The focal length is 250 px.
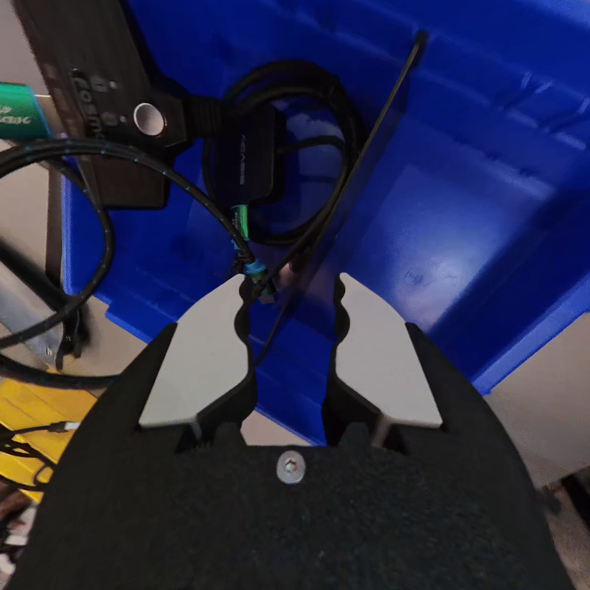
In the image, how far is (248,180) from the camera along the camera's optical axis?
17.7 centimetres

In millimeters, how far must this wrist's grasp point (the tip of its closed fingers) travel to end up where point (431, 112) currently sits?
129

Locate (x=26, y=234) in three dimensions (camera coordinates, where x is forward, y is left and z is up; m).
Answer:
(0.317, 0.343, 0.077)

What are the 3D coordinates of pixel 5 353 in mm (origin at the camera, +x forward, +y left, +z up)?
(465, 544, -110)

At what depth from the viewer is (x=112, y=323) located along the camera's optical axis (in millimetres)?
332

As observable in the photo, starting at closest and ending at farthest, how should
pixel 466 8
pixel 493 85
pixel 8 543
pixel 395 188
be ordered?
pixel 466 8
pixel 493 85
pixel 395 188
pixel 8 543

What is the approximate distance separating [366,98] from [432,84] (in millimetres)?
48

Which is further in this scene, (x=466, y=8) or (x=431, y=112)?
(x=431, y=112)

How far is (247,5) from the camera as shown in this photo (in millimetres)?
135

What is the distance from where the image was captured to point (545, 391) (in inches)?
8.13

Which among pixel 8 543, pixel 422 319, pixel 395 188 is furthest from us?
pixel 8 543

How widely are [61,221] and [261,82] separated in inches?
11.19

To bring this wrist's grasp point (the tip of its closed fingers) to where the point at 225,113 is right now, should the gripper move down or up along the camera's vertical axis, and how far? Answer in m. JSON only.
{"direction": "up", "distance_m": 0.111}

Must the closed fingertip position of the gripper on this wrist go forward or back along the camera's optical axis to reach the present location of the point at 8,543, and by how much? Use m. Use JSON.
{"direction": "forward", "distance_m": 0.417}

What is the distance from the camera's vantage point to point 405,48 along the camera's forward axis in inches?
4.35

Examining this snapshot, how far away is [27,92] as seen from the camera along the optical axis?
0.104 meters

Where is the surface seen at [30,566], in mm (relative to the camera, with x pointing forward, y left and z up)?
(41, 43, -44)

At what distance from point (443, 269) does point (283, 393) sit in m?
0.156

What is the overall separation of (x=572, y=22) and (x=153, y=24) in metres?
0.180

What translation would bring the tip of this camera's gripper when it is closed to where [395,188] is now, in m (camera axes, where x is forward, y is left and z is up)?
(0.041, -0.076, 0.069)

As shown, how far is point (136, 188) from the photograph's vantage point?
0.144 metres

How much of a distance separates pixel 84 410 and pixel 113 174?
48.2cm

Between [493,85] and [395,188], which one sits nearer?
[493,85]

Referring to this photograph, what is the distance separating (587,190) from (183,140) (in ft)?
0.778

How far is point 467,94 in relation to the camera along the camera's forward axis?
11.9 cm

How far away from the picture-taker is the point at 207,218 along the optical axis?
23.5 cm

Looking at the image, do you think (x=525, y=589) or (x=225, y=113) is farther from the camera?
(x=225, y=113)
